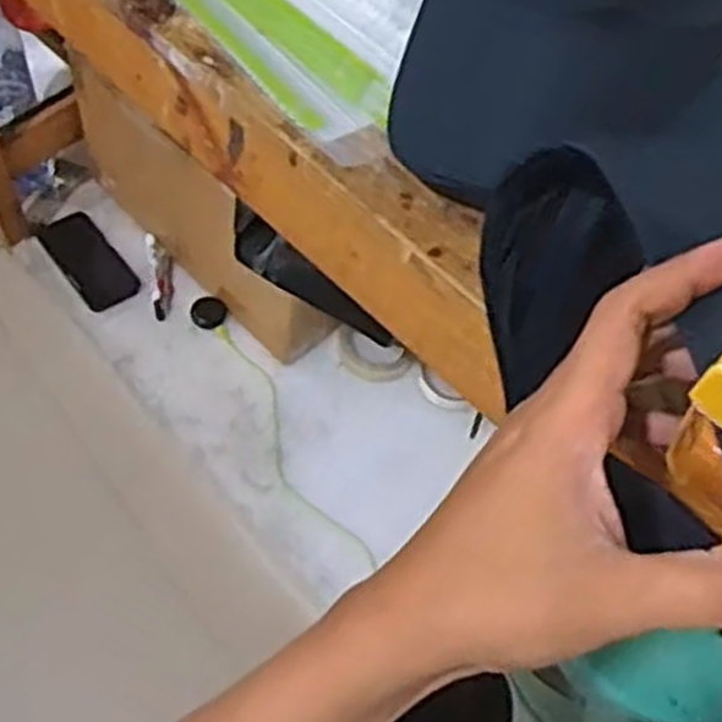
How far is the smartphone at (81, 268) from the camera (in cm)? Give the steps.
Opposite edges: (58, 220), (121, 302)
Real size across the line of sight ≈ 15.0 cm
Size in pixels = √((121 − 58)² + (302 − 220)²) = 103 px
Focal length ≈ 970 px
Distance from the camera = focal length × real size ÷ size in pixels = 970 × 15.0 ÷ 103 = 141.3 cm
